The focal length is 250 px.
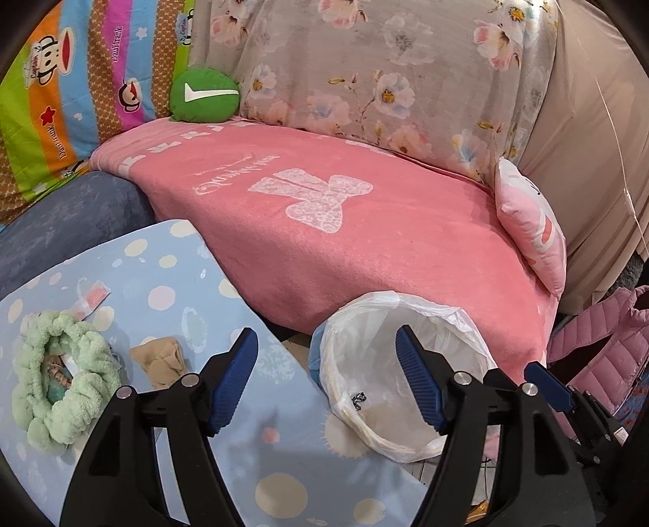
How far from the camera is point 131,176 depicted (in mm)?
533

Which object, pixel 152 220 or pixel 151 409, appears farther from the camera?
pixel 152 220

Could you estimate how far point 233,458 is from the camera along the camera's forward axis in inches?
7.13

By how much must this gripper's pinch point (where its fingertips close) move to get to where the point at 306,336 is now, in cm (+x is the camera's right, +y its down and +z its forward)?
(-3.9, 12.1, 38.1)

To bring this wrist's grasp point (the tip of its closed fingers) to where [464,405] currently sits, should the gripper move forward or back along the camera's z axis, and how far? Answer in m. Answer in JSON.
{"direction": "back", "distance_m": 0.068}

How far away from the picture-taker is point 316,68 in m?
0.755

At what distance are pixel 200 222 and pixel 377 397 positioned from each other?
1.720 feet

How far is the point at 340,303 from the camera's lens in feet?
1.438

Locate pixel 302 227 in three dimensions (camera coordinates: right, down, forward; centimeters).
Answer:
(-3.9, -6.1, 42.2)

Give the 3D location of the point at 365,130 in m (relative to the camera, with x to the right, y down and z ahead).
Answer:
(0.158, -0.522, 0.878)

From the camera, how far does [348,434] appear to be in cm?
22.4

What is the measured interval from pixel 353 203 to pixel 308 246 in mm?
175

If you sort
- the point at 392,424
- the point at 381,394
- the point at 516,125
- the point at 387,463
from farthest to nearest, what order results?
the point at 516,125 > the point at 381,394 > the point at 392,424 > the point at 387,463

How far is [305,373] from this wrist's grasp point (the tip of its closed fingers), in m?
0.179

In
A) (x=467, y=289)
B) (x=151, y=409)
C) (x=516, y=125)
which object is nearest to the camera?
(x=151, y=409)

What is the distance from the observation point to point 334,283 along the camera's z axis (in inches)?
16.46

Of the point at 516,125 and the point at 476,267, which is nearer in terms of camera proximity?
the point at 476,267

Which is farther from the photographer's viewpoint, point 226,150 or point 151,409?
point 226,150

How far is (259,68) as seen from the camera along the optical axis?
816mm

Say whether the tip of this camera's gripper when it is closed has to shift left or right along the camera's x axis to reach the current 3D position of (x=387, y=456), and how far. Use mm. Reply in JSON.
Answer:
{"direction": "right", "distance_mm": 66}

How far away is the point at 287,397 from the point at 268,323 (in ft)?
0.988

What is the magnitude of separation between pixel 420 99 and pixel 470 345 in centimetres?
81.1

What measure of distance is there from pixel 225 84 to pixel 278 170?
0.778 meters

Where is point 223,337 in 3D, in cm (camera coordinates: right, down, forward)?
(-12.9, 9.4, 28.7)

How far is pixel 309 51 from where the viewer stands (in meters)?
0.709

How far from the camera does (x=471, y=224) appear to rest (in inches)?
21.70

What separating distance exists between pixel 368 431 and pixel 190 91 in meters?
1.306
